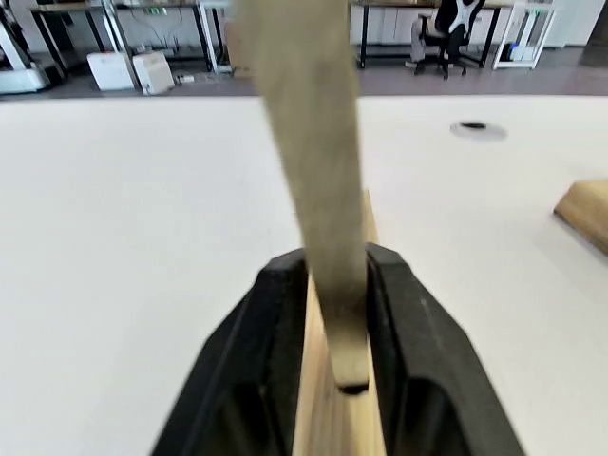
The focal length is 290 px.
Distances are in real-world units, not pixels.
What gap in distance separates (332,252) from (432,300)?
2.5 centimetres

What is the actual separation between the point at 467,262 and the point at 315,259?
0.539 ft

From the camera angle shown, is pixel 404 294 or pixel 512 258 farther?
pixel 512 258

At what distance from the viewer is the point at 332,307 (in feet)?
0.257

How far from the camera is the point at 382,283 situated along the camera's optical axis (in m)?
0.069

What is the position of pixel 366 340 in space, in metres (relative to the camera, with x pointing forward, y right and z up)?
(0.091, 0.016, -0.031)

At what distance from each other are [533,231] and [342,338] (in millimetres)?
207

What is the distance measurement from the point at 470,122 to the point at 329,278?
1.315ft

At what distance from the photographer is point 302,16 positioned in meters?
0.037

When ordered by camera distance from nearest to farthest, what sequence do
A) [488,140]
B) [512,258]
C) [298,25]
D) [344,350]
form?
[298,25]
[344,350]
[512,258]
[488,140]

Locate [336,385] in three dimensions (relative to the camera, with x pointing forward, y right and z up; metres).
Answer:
(0.106, 0.008, -0.053)

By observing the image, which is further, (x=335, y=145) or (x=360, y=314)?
(x=360, y=314)

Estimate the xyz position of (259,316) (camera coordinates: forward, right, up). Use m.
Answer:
(0.063, -0.012, -0.016)

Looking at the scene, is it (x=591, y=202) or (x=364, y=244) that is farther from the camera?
(x=591, y=202)

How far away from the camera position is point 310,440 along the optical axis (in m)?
0.102

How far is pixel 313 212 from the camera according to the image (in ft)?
0.198

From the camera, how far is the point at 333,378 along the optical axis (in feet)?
0.369

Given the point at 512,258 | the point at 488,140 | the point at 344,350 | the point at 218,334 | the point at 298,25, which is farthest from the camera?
the point at 488,140

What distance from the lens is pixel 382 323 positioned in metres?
0.063

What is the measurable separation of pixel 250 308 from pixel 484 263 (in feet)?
0.597

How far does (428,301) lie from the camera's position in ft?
0.211

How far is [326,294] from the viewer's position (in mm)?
75
